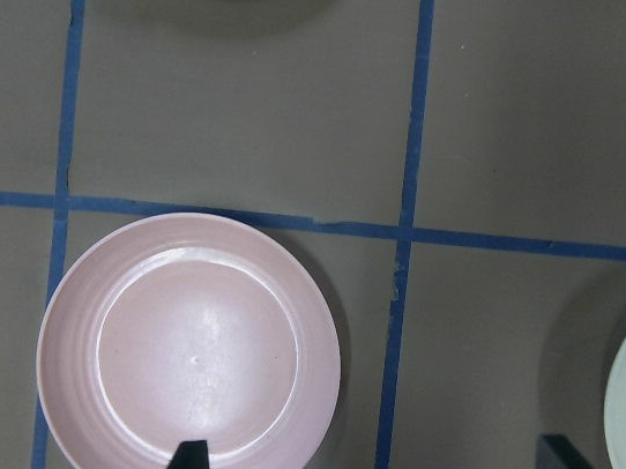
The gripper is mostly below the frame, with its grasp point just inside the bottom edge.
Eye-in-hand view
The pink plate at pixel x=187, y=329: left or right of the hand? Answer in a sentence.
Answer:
It's left for the pink plate at pixel x=187, y=329.
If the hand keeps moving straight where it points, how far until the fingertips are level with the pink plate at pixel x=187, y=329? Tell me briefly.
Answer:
Approx. 21.8 cm.
